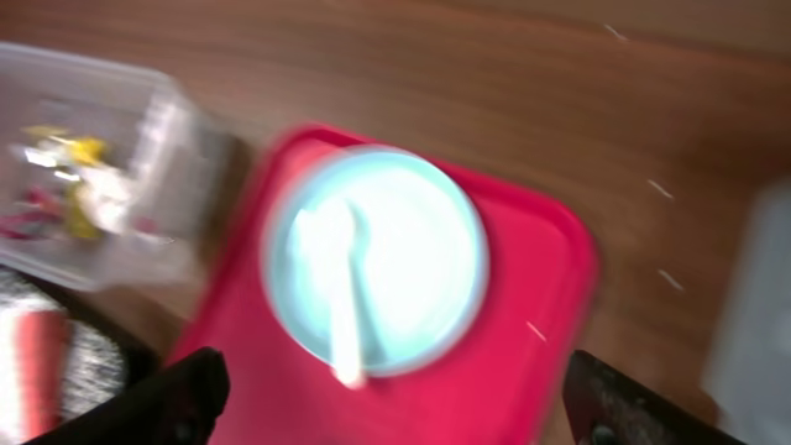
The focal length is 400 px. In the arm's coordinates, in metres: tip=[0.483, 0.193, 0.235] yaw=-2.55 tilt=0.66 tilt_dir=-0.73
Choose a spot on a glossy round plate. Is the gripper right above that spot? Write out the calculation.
Glossy round plate: at (418, 263)
Going straight down, the gripper lands at: (448, 326)
Offset right in the picture: about -0.024 m
Offset up in the picture: about 0.051 m
Picture right, in the arm's axes = (cos(yaw), sin(yaw)) = (cos(-2.55), sin(-2.55)) = (-0.830, -0.558)
Picture up, in the arm's axes = (-sin(yaw), cos(yaw)) = (0.558, -0.830)
Move = offset right * picture right + offset up * picture up = -0.024 * (-0.830, -0.558) + 0.051 * (0.558, -0.830) = (0.048, -0.029) m
New position = tip + move = (0.483, 0.193) + (0.048, -0.029) = (0.531, 0.164) m
Distance to move = sqrt(0.048^2 + (-0.029)^2) = 0.056 m
Lined up (within 0.02 m)? 0.056 >= 0.02, so no
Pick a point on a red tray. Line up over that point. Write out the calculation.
Red tray: at (476, 399)
Going straight down, the gripper lands at: (448, 326)
Offset right in the picture: about 0.019 m
Offset up in the picture: about -0.055 m
Picture right, in the arm's axes = (cos(yaw), sin(yaw)) = (cos(-2.55), sin(-2.55)) = (-0.830, -0.558)
Picture up, in the arm's axes = (-sin(yaw), cos(yaw)) = (0.558, -0.830)
Move = offset right * picture right + offset up * picture up = 0.019 * (-0.830, -0.558) + (-0.055) * (0.558, -0.830) = (-0.046, 0.035) m
New position = tip + move = (0.483, 0.193) + (-0.046, 0.035) = (0.437, 0.228) m
Distance to move = sqrt((-0.046)^2 + 0.035^2) = 0.058 m
Lined up to begin with (within 0.02 m)? 0.058 >= 0.02, so no
